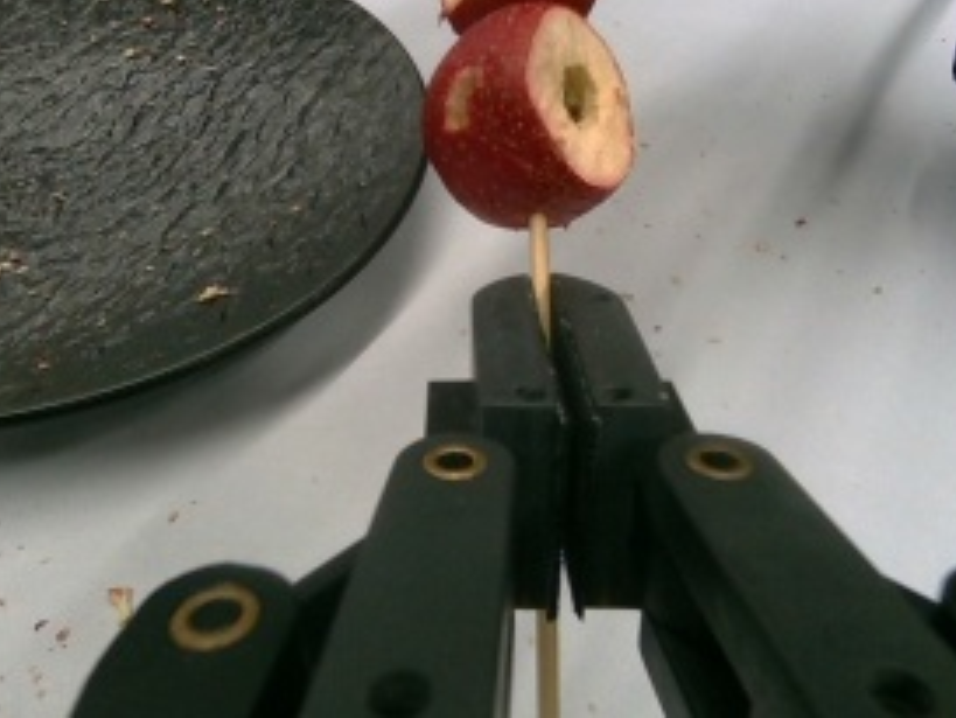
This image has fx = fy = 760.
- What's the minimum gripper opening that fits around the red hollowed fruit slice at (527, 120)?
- Approx. 24 mm.
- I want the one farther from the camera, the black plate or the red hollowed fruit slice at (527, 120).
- The black plate.
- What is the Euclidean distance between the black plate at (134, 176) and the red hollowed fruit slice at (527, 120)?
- Approx. 160 mm.
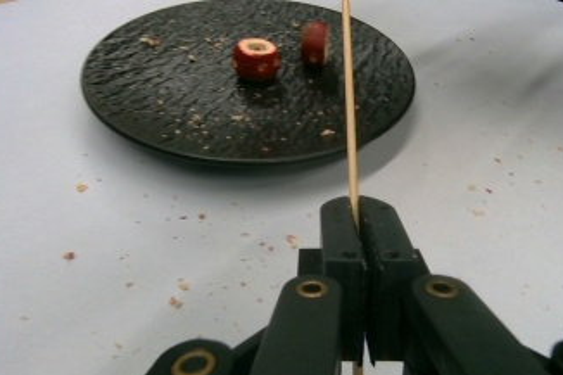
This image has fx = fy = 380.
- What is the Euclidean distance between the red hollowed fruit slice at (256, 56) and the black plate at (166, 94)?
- Approx. 60 mm.
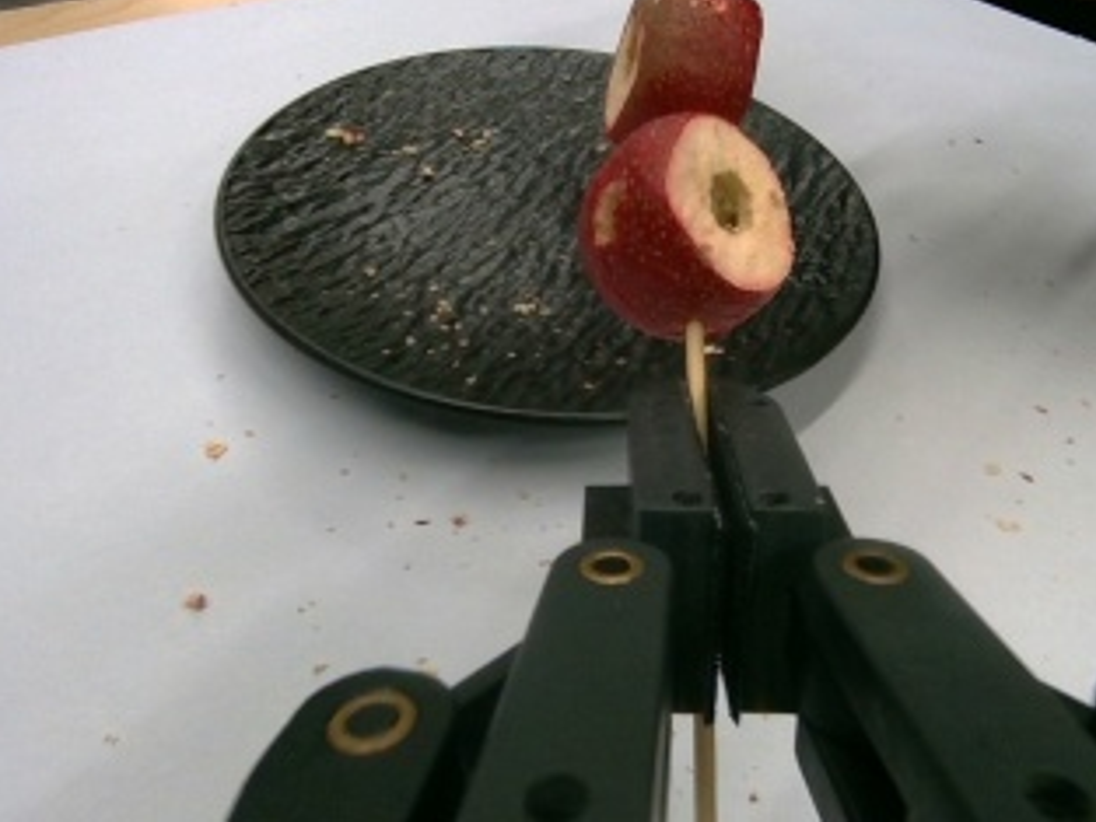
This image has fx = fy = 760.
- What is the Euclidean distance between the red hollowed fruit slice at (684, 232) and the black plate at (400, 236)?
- Approx. 177 mm.
